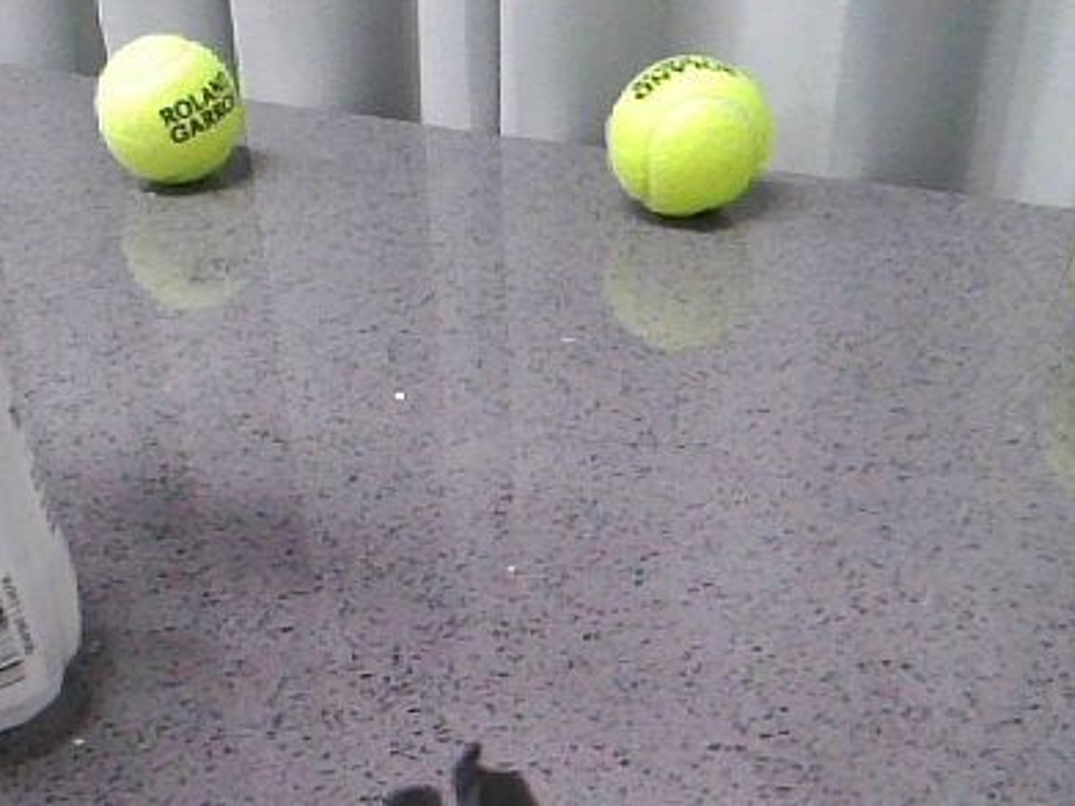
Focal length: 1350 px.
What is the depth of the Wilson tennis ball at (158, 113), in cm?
63.6
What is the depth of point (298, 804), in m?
0.320
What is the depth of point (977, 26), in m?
0.609
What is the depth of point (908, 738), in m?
0.330
